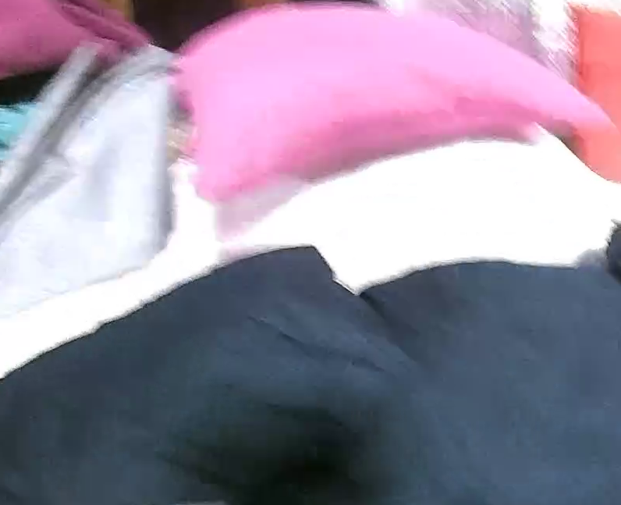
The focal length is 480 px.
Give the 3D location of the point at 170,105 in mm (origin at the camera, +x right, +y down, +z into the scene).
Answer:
(-165, -180, 535)

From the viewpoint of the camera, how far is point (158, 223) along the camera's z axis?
18.89 inches

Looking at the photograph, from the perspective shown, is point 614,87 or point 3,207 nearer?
point 3,207

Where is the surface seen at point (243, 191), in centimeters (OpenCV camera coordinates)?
(-5.2, -4.9, 37.4)

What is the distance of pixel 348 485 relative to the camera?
174 millimetres

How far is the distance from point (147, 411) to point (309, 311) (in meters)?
0.10

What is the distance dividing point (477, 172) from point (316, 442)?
326 millimetres

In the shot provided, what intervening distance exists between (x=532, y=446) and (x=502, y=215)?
272mm

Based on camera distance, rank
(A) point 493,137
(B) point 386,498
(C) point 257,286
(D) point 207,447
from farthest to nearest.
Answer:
(A) point 493,137
(C) point 257,286
(D) point 207,447
(B) point 386,498

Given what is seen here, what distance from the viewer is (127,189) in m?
0.48

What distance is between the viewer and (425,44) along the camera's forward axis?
411 millimetres

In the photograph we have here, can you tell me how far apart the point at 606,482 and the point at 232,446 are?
0.17m

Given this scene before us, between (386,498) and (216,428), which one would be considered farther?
(216,428)

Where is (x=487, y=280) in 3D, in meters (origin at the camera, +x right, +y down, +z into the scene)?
(0.111, 0.015, 0.287)

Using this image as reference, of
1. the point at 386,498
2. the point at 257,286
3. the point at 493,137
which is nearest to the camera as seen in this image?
the point at 386,498

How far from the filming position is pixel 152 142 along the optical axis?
50.8 cm

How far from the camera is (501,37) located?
2.523ft

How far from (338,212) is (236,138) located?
0.13 meters

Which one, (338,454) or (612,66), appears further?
(612,66)

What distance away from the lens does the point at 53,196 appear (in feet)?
1.53

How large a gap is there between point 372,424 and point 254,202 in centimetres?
33.1

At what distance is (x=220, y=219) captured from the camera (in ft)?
1.63

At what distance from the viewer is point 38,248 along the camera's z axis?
1.441 ft
